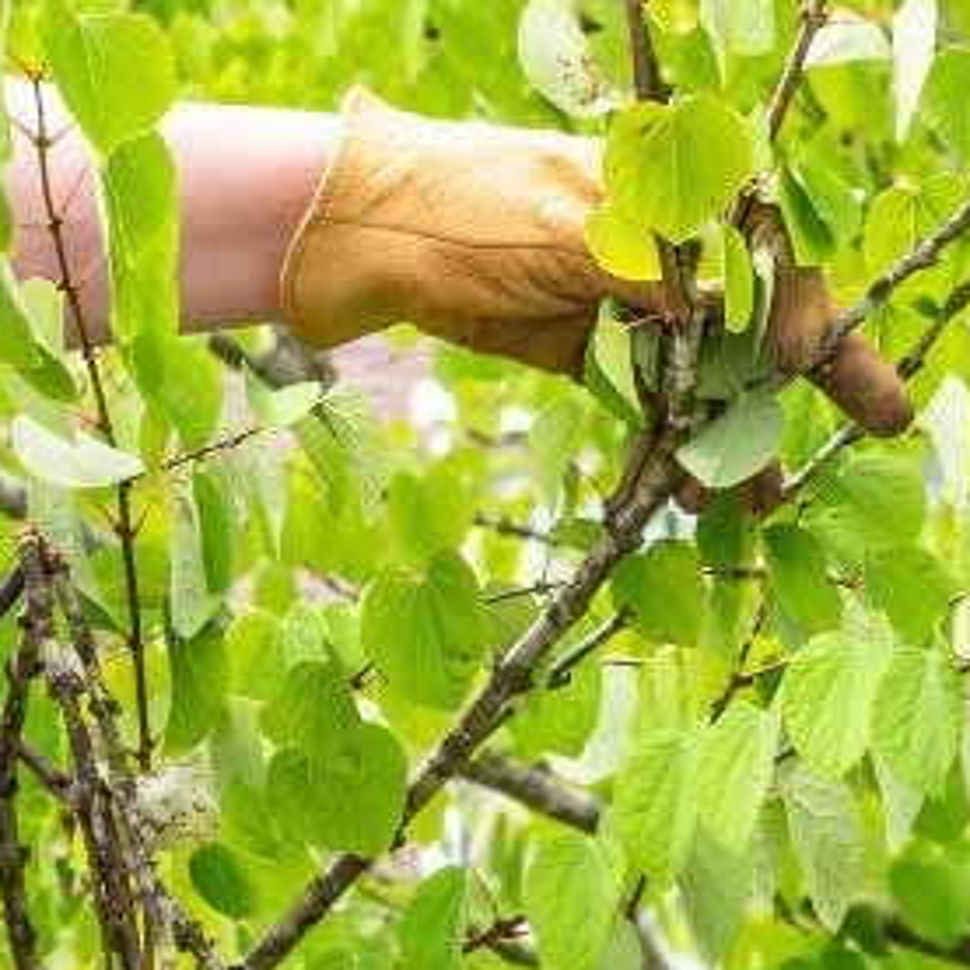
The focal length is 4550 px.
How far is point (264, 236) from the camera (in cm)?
140.3
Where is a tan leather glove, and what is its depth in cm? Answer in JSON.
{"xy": [506, 253], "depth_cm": 135.3}
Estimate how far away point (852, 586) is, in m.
1.399
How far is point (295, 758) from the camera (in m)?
1.362
